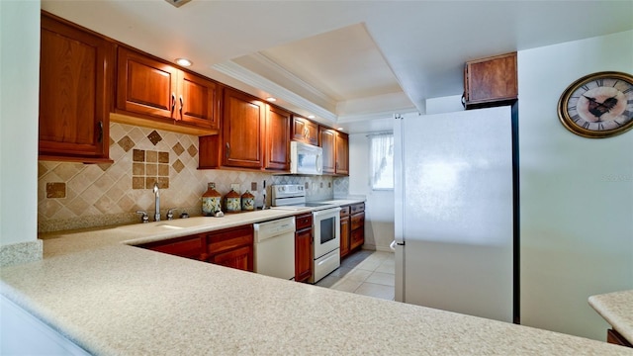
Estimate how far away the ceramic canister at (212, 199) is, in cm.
250.2
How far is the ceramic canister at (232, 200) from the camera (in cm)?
275.0
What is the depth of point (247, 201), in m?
2.947
